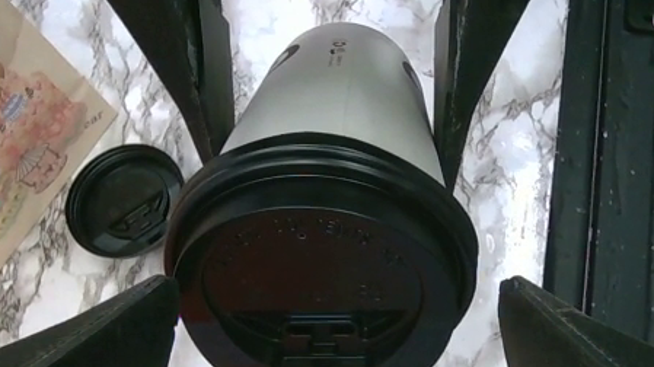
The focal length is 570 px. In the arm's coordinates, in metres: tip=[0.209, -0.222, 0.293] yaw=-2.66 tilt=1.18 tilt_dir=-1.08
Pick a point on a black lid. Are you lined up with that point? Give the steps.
Black lid: pixel (121, 197)
Going straight down, the gripper lands at: (336, 291)
Error right in the picture ≈ -0.191 m
Error up in the picture ≈ 0.123 m
Picture right, in the arm's axes = (cos(yaw), sin(yaw)) = (cos(-2.66), sin(-2.66)) = (-0.886, -0.463)
Picture up, in the arm's axes = (-sin(yaw), cos(yaw)) = (0.463, -0.886)
Move = error right × picture right + error up × picture up = -0.191 × (-0.886, -0.463) + 0.123 × (0.463, -0.886) = (0.226, -0.021) m
Goal = tip + move = (0.209, -0.222) + (0.226, -0.021) = (0.435, -0.243) m
Distance to move = √(0.226² + (-0.021)²) = 0.227 m
Lined up (within 0.02 m)? 0.227 ≥ 0.02, so no
